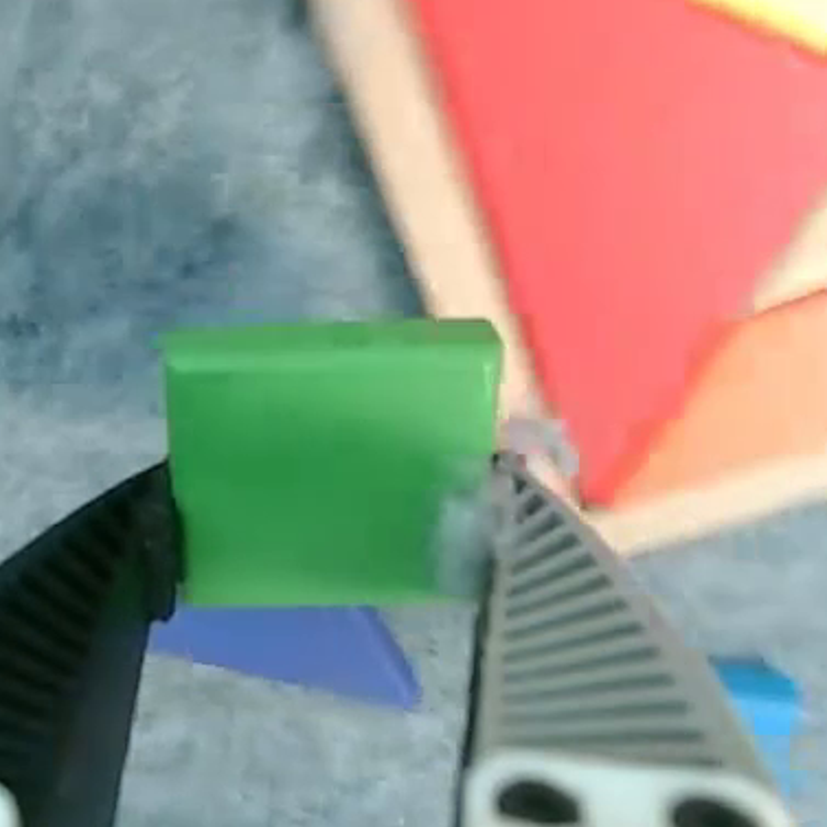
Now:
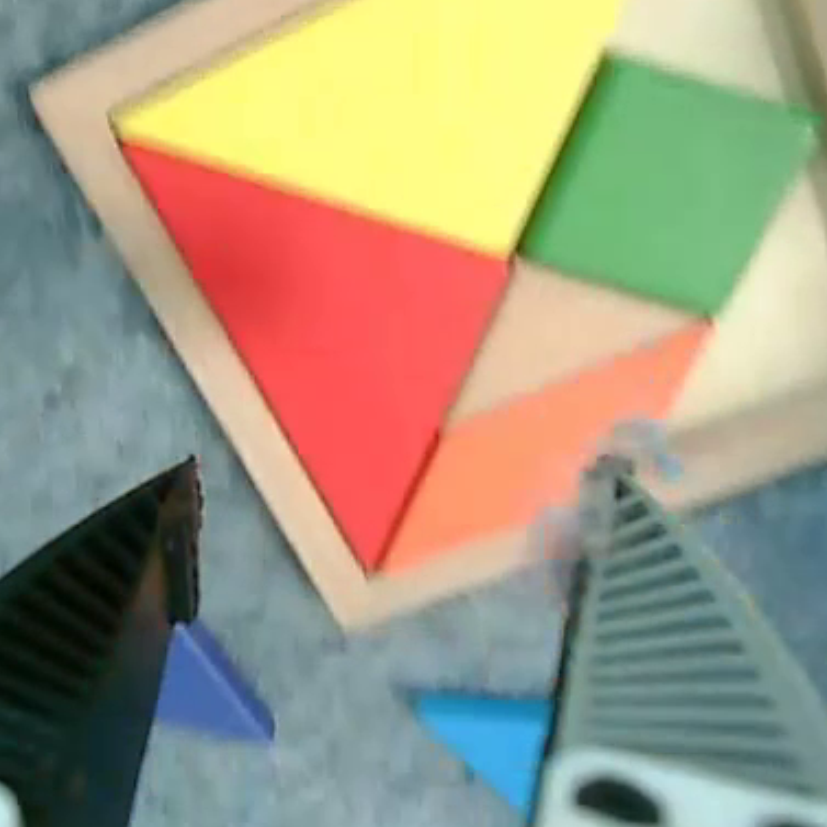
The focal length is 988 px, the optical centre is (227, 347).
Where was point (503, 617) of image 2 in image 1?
[729, 567]
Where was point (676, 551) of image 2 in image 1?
on the gripper
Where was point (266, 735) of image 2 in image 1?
[410, 699]
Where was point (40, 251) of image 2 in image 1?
[201, 47]
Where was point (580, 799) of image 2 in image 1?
on the gripper
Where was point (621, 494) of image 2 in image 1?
on the gripper
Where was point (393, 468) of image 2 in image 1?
[654, 370]
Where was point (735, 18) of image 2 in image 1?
out of view
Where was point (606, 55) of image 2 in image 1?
out of view
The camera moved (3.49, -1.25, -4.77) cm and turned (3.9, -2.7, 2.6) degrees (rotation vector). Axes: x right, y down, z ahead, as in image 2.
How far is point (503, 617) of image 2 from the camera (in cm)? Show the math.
In image 1: (729, 567)
Lens distortion: small
Without the rotation = (729, 567) rotated by (-3.9, 2.7, -2.6) degrees = (810, 620)
Shift in x = 810 − 503 = 307 px
Pixels from centre = 810 − 227 = 583 px
Depth = (focal length × move right − pixels from centre × move ahead) / shift = (988 × 3.49 − 583 × (-4.77)) / 307 = (3448.12 − (-2780.91)) / 307 = 6229.03 / 307 = 20.3 cm
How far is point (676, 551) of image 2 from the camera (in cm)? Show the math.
In image 1: it moves with the camera, so can't triangulate
Estimated depth ≈ 10.1 cm
